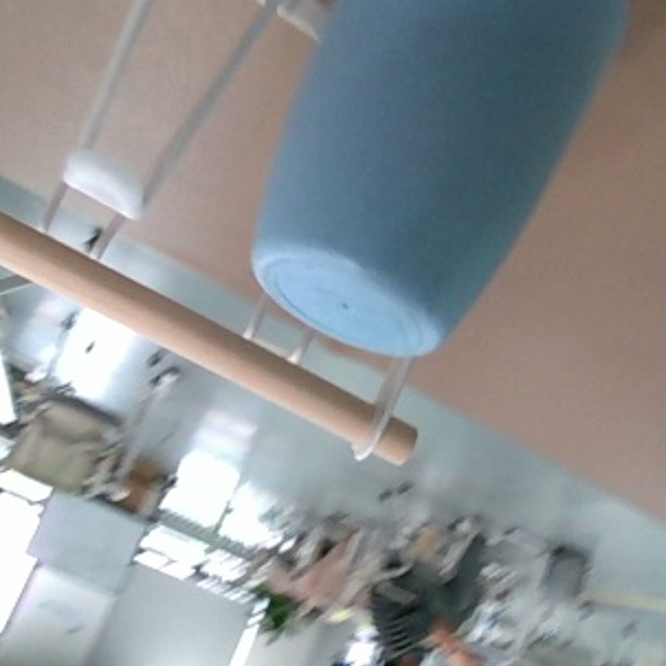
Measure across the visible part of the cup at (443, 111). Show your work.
Actual size: about 7.7 cm
Endpoints: (320, 49), (555, 169)
Size in pixels = sqrt((555 - 320)^2 + (169 - 49)^2) = 264 px
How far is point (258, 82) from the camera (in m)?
0.409
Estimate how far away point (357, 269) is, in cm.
22.9
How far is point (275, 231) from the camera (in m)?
0.242
